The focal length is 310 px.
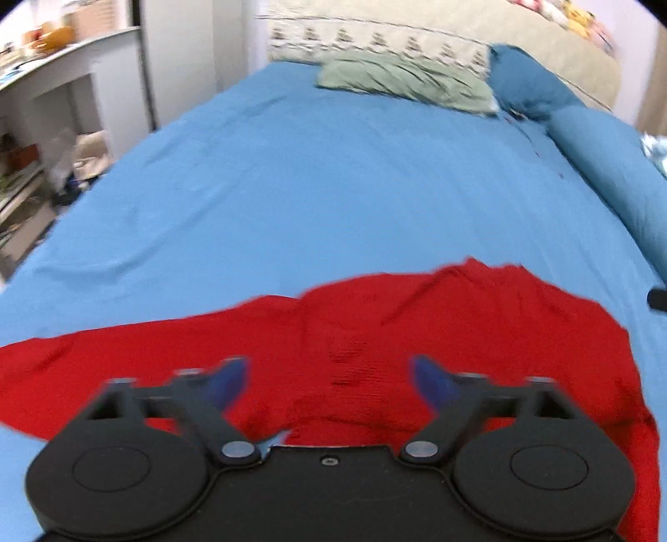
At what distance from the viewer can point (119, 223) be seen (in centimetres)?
35.9

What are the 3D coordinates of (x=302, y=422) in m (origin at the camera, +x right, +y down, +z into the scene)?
(-0.023, 0.104, 0.226)

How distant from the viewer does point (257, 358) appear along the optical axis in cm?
25.5

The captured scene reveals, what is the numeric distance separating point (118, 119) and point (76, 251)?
1.678 feet

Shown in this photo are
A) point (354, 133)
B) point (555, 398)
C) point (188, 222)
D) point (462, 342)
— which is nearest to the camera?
point (555, 398)

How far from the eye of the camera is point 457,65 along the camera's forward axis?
3.292 ft

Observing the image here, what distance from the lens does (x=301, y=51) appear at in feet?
3.513

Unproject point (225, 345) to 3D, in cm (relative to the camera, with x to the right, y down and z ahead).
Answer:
(-9.6, 5.0, 26.2)

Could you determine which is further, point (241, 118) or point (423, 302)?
point (241, 118)

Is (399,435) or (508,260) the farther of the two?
(508,260)

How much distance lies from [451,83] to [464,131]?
12.19 inches

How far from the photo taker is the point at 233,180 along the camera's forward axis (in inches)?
17.56

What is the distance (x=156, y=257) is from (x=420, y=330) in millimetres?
314

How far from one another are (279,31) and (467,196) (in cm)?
125.1

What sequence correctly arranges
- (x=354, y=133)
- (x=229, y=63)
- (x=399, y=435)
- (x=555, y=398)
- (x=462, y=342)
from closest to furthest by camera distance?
(x=555, y=398), (x=399, y=435), (x=462, y=342), (x=354, y=133), (x=229, y=63)

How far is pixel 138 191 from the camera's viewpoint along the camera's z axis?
408mm

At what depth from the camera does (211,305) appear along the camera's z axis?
0.296 m

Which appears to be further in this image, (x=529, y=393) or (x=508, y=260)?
(x=508, y=260)

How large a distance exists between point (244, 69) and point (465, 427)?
63.90 inches

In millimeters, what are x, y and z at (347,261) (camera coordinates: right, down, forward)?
(17, -33, 350)

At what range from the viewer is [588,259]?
0.397 metres

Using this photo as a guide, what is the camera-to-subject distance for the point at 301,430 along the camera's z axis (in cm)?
22.1

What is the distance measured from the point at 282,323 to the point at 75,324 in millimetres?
241
